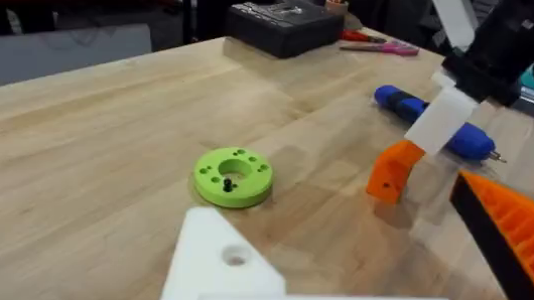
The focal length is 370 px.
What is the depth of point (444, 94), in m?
0.330
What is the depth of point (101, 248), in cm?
32.8
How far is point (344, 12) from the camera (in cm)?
93.5
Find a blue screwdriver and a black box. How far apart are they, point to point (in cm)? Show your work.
Blue screwdriver: at (472, 145), depth ~ 51.4 cm
Black box: at (288, 27), depth ~ 70.9 cm
Offset in the image plane ~ 35.0 cm
Depth offset = 70.9 - 51.4 = 19.5 cm
Distance = sqrt(offset in the image plane**2 + depth offset**2) = sqrt(35.0**2 + 19.5**2) = 40.1 cm
